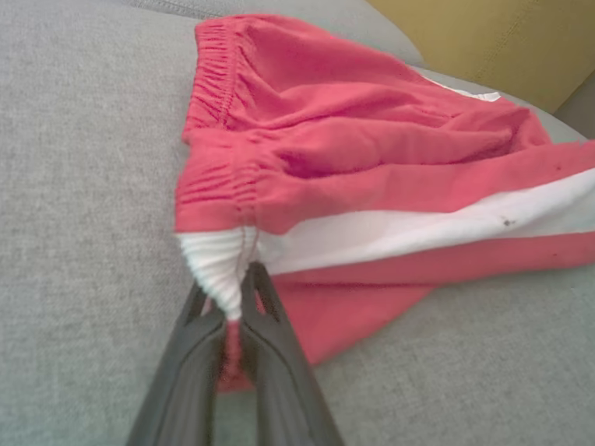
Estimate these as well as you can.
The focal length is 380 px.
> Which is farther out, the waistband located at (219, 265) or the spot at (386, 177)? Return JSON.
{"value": "spot at (386, 177)"}
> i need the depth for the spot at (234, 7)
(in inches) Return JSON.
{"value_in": 19.9}
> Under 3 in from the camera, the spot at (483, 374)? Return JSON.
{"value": false}
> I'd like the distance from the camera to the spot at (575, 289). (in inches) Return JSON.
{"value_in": 8.9}
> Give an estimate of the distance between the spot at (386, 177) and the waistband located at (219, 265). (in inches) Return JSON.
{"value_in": 3.5}
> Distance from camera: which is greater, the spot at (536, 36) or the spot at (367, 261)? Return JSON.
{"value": "spot at (536, 36)"}
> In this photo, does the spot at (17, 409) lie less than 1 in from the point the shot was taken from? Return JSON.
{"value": false}
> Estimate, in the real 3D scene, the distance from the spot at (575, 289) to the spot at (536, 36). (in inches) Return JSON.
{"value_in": 25.1}
